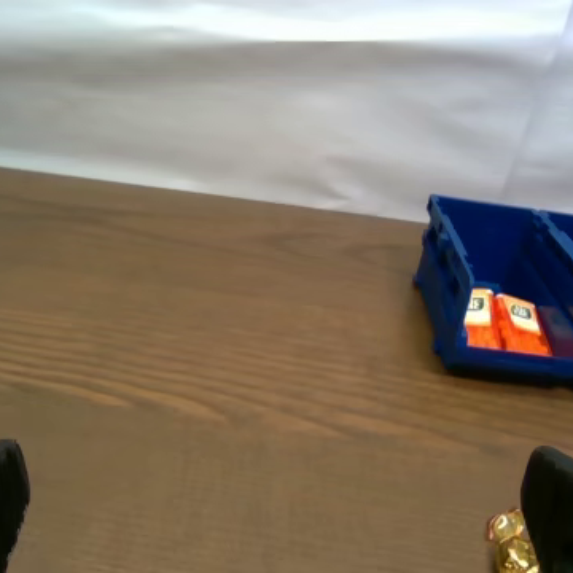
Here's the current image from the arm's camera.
fingertips to the gold-wrapped candy at x=506, y=526	23 cm
